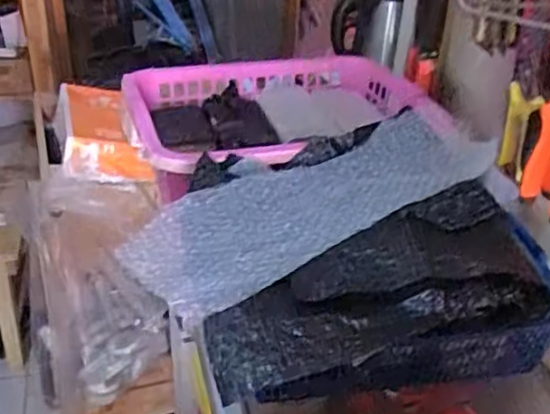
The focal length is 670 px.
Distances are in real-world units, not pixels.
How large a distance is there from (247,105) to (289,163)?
0.30 m

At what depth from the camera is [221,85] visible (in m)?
1.03

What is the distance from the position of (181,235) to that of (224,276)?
72 mm

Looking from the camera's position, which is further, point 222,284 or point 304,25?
point 304,25

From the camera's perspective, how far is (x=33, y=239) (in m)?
1.06

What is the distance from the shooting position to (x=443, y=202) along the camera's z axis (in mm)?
691

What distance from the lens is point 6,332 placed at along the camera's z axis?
206.1 cm

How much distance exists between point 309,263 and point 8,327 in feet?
5.60

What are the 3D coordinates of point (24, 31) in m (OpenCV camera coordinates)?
(-0.791, -0.555, 2.131)

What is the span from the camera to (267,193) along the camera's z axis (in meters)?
0.72

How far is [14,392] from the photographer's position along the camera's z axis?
207.5cm

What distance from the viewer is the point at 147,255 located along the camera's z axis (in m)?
0.63

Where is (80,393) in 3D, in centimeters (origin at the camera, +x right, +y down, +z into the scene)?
(-33.6, 32.1, 116.2)

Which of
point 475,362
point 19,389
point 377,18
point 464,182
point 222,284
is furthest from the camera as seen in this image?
point 19,389

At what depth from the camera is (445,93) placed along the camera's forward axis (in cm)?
100.7

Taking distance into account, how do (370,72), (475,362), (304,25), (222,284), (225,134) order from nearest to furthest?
1. (222,284)
2. (475,362)
3. (225,134)
4. (370,72)
5. (304,25)

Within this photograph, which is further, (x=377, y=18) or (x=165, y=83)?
(x=377, y=18)

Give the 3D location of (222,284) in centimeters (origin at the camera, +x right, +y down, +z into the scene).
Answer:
(-4.6, 6.9, 59.5)

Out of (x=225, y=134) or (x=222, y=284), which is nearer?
(x=222, y=284)

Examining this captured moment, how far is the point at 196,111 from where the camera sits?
1045 mm

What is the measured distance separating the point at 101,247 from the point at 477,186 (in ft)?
2.05

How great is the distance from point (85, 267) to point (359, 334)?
65.3 centimetres

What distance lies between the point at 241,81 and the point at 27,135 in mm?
1719
